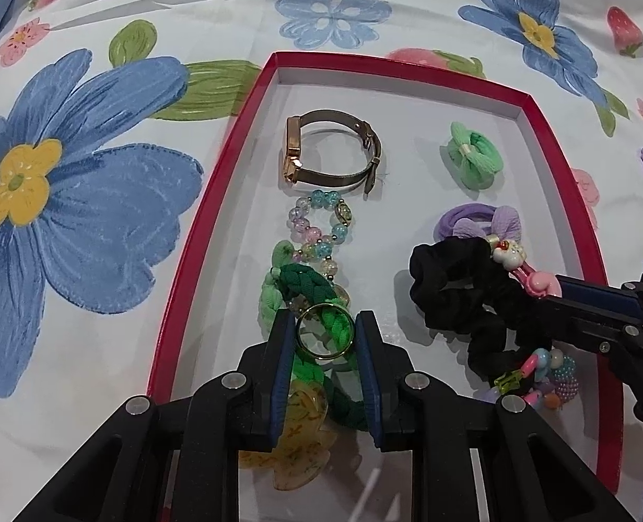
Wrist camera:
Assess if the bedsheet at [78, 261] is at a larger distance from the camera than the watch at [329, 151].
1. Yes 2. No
2

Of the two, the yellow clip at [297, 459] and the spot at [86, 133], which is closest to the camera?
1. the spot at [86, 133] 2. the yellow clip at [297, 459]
2

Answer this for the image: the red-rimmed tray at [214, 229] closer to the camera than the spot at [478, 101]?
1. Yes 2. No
1

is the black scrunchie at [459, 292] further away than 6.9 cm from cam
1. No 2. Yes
2

